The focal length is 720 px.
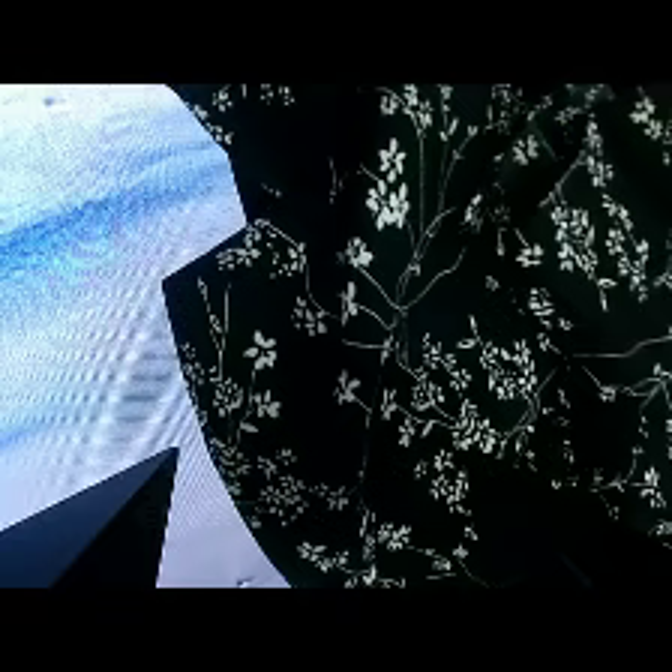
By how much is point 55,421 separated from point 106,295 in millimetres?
34

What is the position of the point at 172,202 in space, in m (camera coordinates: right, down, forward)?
(-0.036, -0.037, 0.182)

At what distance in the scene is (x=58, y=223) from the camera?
167mm

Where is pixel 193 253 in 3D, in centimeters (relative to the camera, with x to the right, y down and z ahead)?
(-3.2, -2.5, 19.0)

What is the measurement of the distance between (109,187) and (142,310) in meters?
0.032

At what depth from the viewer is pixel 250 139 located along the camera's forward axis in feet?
0.596

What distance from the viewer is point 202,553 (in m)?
0.224

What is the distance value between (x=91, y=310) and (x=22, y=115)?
0.047 m

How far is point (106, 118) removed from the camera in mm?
167

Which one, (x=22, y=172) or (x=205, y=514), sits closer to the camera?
(x=22, y=172)

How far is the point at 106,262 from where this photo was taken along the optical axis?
0.176m

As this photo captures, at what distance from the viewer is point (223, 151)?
0.187 meters

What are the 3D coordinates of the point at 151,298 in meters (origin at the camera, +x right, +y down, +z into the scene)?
(-0.042, -0.013, 0.187)

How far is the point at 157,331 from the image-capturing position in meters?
0.191

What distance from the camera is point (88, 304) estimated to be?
177 millimetres

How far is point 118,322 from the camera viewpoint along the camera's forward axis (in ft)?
0.602

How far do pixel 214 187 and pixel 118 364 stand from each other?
0.052 metres

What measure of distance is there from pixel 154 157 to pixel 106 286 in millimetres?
34
